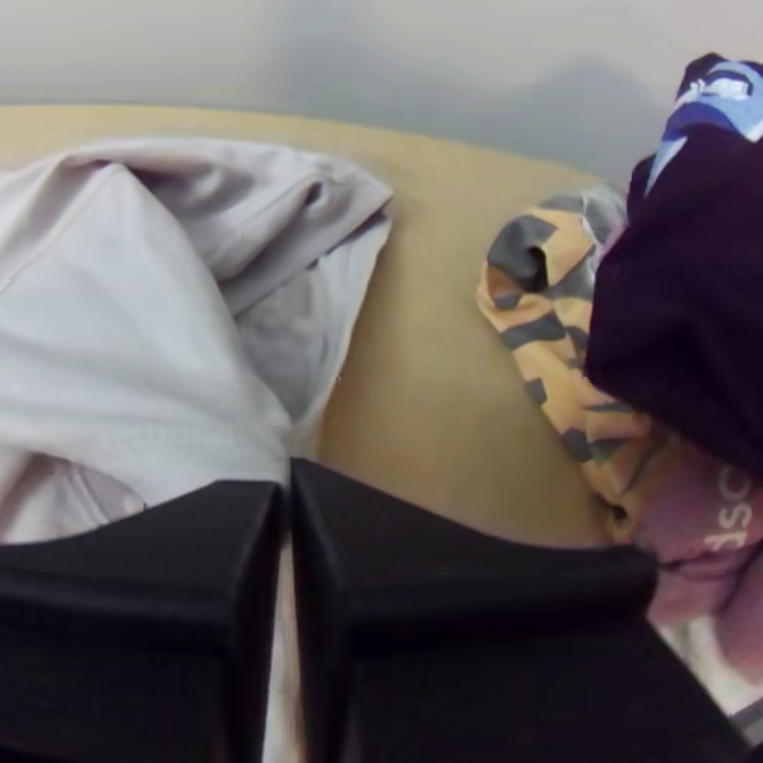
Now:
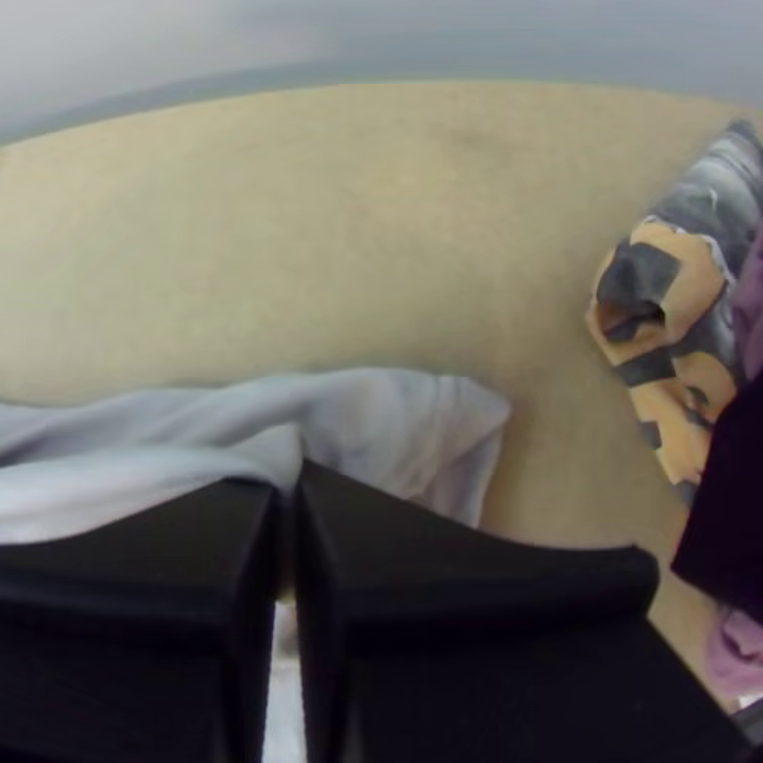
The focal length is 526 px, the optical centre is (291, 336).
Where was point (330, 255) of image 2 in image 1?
hidden
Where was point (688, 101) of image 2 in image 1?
[572, 173]
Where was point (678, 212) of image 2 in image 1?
[556, 205]
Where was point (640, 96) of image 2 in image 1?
[531, 163]
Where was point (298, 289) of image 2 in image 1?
hidden
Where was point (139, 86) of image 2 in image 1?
[111, 92]
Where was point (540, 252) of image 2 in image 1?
[437, 250]
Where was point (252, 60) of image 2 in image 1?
[214, 92]
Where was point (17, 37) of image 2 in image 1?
[30, 14]
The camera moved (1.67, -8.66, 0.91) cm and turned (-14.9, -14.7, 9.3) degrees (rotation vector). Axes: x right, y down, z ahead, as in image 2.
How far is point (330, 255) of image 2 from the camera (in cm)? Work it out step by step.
Match in image 1: hidden, so can't triangulate
Estimated depth ≈ 22.5 cm
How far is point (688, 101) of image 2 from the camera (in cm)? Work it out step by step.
Match in image 1: (572, 173)
Lens distortion: too large to triangulate
Estimated depth ≈ 20.1 cm
